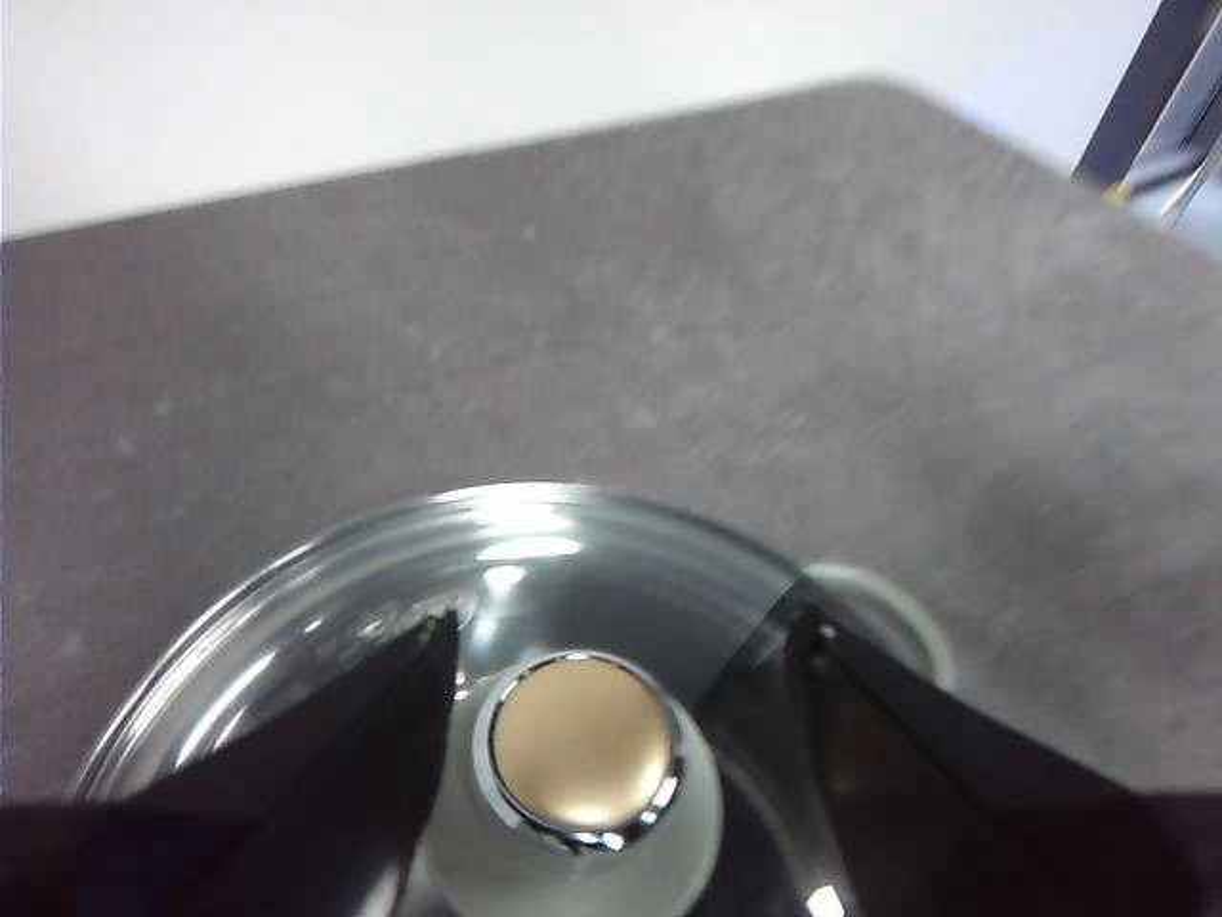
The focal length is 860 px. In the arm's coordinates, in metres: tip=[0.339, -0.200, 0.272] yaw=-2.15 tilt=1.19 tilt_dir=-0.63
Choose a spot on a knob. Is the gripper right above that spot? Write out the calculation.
Knob: pixel (583, 751)
Where the gripper would land: (588, 827)
Error right in the picture ≈ -0.002 m
Error up in the picture ≈ 0.016 m
Picture right, in the arm's axes = (cos(yaw), sin(yaw)) = (cos(-2.15), sin(-2.15)) = (-0.547, -0.837)
Picture up, in the arm's axes = (-sin(yaw), cos(yaw)) = (0.837, -0.547)
Move = error right * picture right + error up * picture up = -0.002 * (-0.547, -0.837) + 0.016 * (0.837, -0.547) = (0.014, -0.007) m
New position = tip + move = (0.339, -0.200) + (0.014, -0.007) = (0.353, -0.207) m
Distance to move = sqrt(0.014^2 + (-0.007)^2) = 0.016 m
Lined up (within 0.02 m)? 0.016 < 0.02, so yes
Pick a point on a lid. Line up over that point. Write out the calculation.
Lid: pixel (346, 612)
Where the gripper would land: (588, 827)
Error right in the picture ≈ -0.074 m
Error up in the picture ≈ 0.090 m
Picture right, in the arm's axes = (cos(yaw), sin(yaw)) = (cos(-2.15), sin(-2.15)) = (-0.547, -0.837)
Picture up, in the arm's axes = (-sin(yaw), cos(yaw)) = (0.837, -0.547)
Move = error right * picture right + error up * picture up = -0.074 * (-0.547, -0.837) + 0.090 * (0.837, -0.547) = (0.116, 0.013) m
New position = tip + move = (0.339, -0.200) + (0.116, 0.013) = (0.455, -0.187) m
Distance to move = sqrt(0.116^2 + 0.013^2) = 0.117 m
Lined up already (within 0.02 m)? 0.117 >= 0.02, so no
